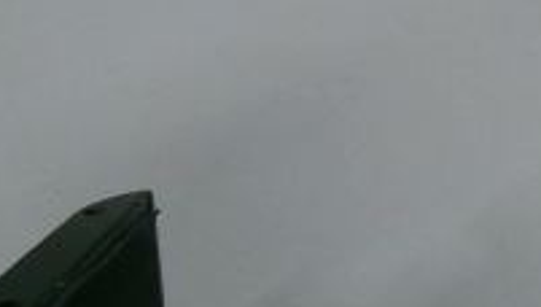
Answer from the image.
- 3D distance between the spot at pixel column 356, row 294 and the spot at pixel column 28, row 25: 0.14 meters.
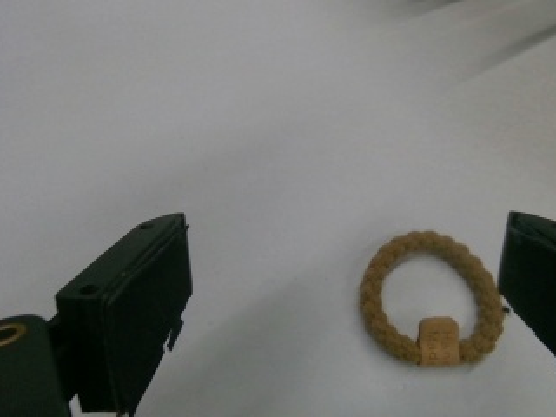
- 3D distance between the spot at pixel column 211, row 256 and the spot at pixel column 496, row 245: 0.13 meters.
